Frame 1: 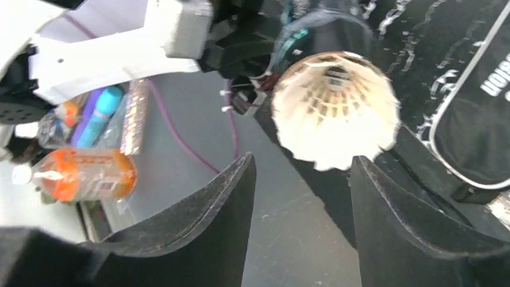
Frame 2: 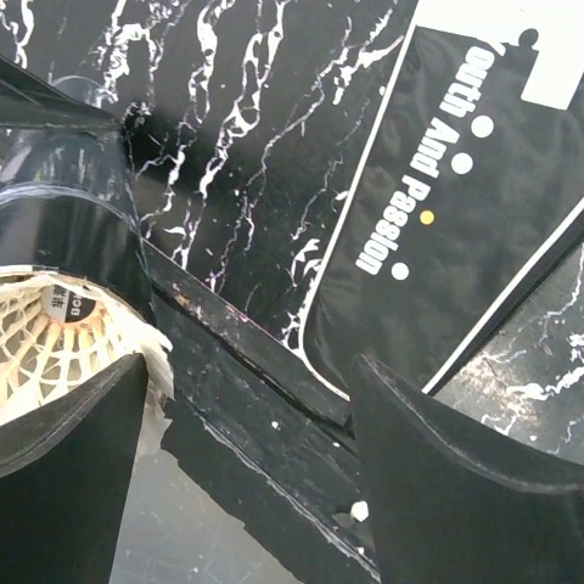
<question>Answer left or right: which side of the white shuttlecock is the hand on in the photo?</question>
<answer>right</answer>
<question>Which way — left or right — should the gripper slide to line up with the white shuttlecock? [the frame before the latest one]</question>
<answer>right</answer>
